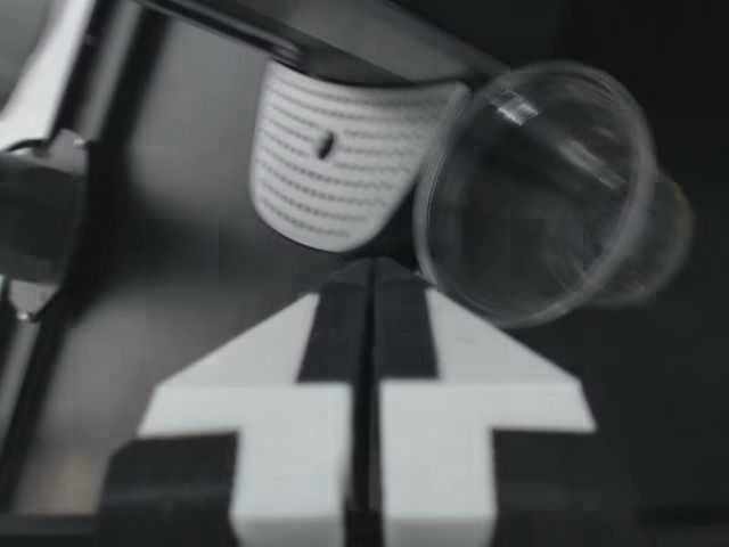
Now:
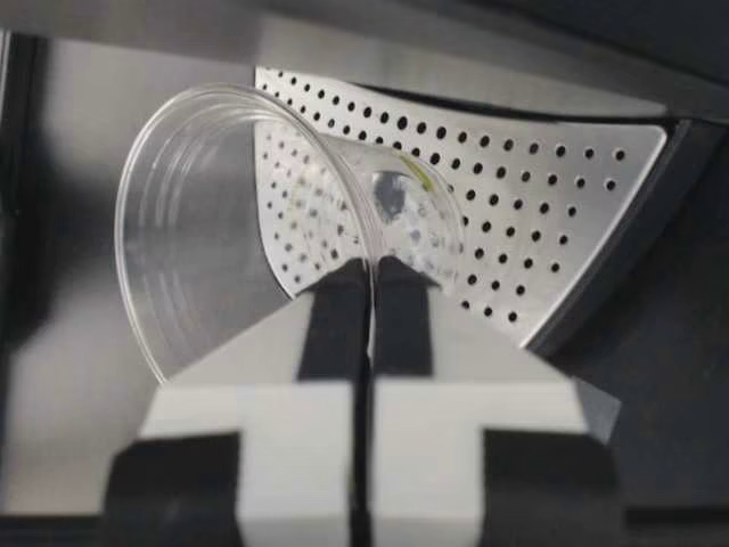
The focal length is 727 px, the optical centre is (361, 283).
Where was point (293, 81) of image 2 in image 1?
[280, 80]
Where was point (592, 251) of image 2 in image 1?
[418, 154]
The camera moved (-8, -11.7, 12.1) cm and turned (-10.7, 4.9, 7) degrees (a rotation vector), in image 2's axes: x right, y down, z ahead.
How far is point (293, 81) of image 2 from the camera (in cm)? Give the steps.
Same point in image 1: (280, 80)
Lens distortion: small
Without the rotation = (280, 80) rotated by (10.7, -4.9, -7) degrees = (173, -64)
Shift in y = -64 - 81 = -145 px
Pixels from centre = -64 - 283 = -347 px
Depth = (focal length * move down - pixels from centre * move ahead) / shift = (727 * (-11.7) - (-347) * 12.1) / (-145) = (-8505.9 - (-4198.7)) / (-145) = -4307.2 / (-145) = 29.7 cm
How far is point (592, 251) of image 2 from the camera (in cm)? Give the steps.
Same point in image 1: (418, 154)
Lens distortion: small
Without the rotation = (418, 154) rotated by (10.7, -4.9, -7) degrees = (332, 6)
Shift in x = 332 - 592 = -260 px
Pixels from centre = 332 - 361 = -29 px
Depth = (focal length * move right - pixels from centre * move ahead) / shift = (727 * (-8) - (-29) * 12.1) / (-260) = (-5816 - (-350.9)) / (-260) = -5465.1 / (-260) = 21.0 cm
